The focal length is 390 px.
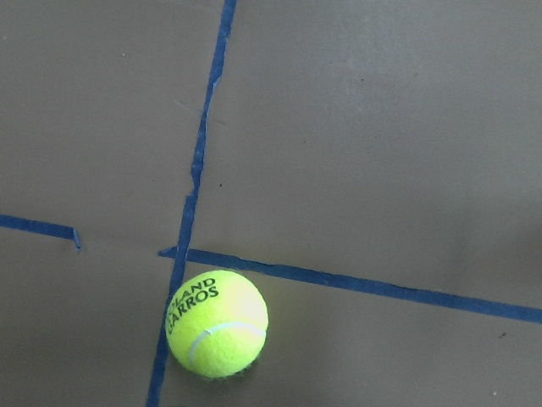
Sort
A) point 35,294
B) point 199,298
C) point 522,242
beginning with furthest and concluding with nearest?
point 35,294
point 522,242
point 199,298

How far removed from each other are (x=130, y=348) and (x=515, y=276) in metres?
0.294

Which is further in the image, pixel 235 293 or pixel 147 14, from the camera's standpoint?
pixel 147 14

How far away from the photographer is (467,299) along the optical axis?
0.286 metres

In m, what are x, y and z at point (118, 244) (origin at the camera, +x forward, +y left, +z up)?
(0.313, 0.123, -0.034)

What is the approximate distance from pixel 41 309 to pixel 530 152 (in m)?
0.399

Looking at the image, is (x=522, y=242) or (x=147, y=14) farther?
(x=147, y=14)

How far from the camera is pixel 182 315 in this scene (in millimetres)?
243

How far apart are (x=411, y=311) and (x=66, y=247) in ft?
0.900

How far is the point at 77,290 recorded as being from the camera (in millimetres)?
313

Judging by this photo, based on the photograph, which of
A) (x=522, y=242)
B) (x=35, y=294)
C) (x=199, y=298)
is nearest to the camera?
(x=199, y=298)

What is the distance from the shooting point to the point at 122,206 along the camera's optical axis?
31.6 centimetres

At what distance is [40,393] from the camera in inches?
12.18

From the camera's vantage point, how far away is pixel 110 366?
30.6 cm

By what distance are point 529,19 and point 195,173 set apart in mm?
285

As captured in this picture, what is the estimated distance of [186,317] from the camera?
0.790 feet

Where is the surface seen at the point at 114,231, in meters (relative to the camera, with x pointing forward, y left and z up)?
(0.314, 0.126, -0.024)

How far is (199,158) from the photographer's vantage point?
31.3 cm

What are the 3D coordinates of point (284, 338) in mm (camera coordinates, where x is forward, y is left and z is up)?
(296, -10, -103)

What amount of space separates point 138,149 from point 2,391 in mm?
223

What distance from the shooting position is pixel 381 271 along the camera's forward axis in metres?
0.293

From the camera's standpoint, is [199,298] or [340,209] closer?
[199,298]

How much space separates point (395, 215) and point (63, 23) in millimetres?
319
